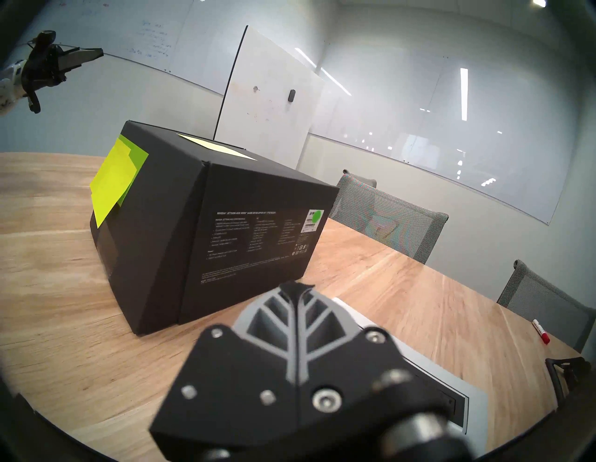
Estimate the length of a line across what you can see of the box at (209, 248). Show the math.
Actual span ≈ 25.0 cm
Edge pixels: (109, 213), (295, 279)
Apparent span = sqrt((295 - 109)^2 + (279 - 213)^2) = 197 px
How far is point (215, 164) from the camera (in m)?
0.16
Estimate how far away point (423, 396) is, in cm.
4.7
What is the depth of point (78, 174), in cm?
42.1
